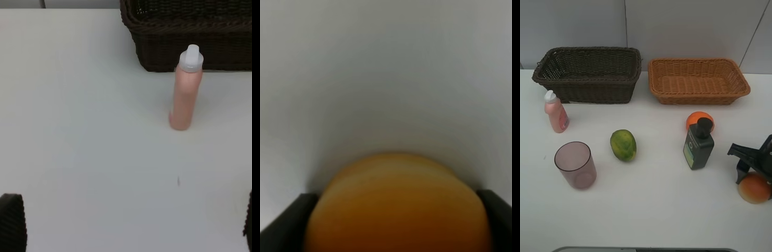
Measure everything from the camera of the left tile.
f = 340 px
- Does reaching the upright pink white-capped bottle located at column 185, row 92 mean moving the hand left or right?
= right
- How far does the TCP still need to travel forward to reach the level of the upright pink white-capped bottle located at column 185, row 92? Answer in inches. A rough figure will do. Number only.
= 11
